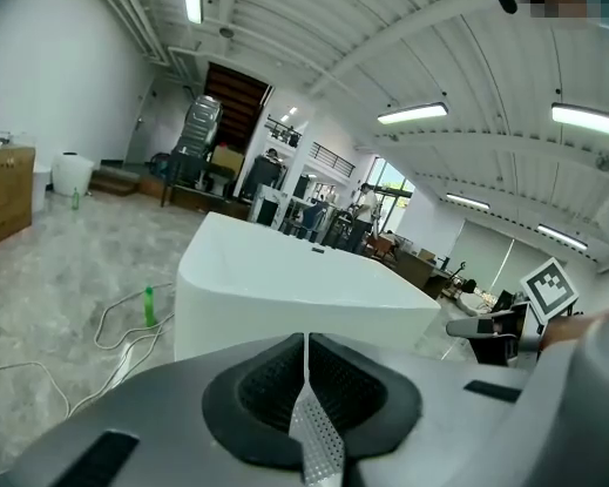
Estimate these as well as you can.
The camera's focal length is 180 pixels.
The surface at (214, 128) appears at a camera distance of 271.7 cm.
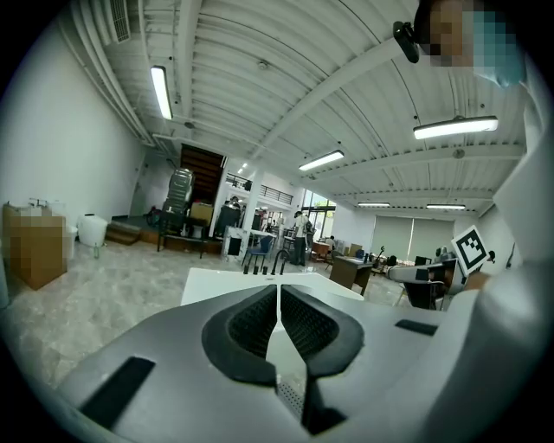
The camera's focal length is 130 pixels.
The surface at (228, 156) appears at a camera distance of 321.4 cm.
